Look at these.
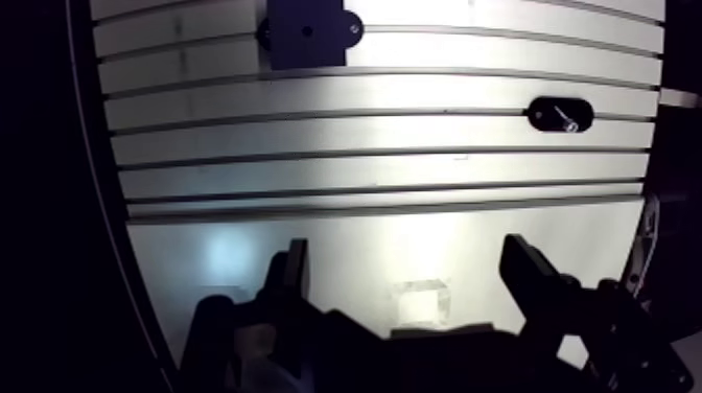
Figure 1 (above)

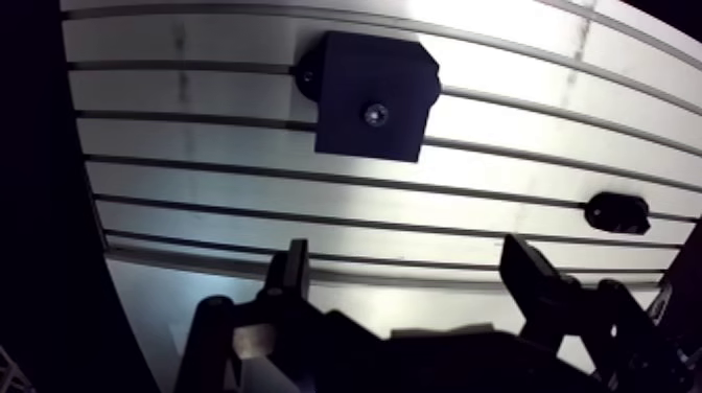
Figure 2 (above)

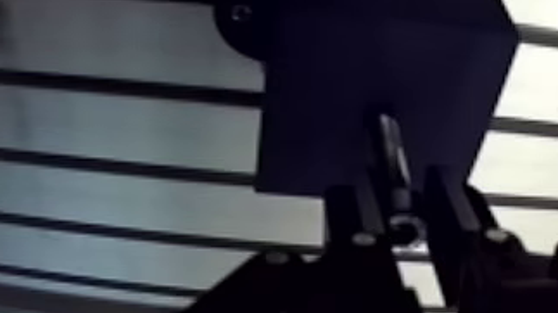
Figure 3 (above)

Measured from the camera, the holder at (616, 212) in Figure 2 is 371mm away.
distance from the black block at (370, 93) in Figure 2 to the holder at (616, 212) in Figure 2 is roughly 327mm
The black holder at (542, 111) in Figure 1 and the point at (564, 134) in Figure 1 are 62mm apart.
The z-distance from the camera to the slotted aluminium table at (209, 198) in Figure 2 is 388mm.
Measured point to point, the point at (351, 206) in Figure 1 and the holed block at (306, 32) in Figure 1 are 234mm apart.
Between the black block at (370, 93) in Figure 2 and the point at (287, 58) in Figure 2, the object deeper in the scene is the point at (287, 58) in Figure 2.
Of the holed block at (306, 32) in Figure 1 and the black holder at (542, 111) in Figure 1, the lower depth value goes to the holed block.
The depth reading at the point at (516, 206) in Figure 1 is 513mm.
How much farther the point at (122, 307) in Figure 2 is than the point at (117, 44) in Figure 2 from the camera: 204mm.
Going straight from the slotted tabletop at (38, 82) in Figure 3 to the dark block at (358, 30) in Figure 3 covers 170mm.
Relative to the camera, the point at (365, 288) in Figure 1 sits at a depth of 563mm.
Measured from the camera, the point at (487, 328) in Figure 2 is 516mm away.
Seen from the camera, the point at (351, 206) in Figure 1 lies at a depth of 518mm.
